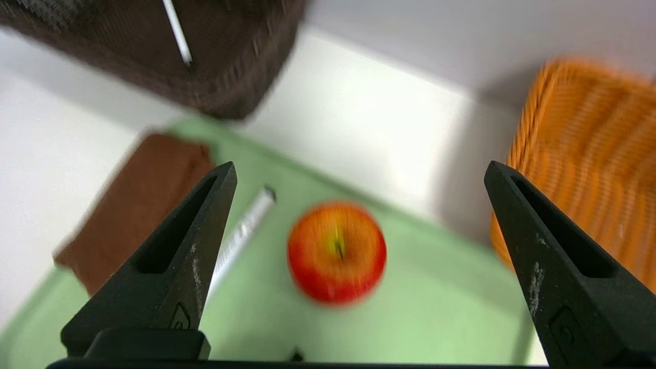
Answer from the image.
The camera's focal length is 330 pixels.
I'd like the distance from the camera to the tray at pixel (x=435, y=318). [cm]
Roughly 29.1 centimetres.
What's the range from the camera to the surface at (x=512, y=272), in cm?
30.7 centimetres, roughly.
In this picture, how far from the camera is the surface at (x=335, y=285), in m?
Roughly 0.230 metres.
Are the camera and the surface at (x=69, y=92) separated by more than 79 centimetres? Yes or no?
no
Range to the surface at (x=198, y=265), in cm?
Depth: 9.0 centimetres.
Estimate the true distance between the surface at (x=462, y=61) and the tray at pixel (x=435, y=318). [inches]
I'd say 10.2 inches.
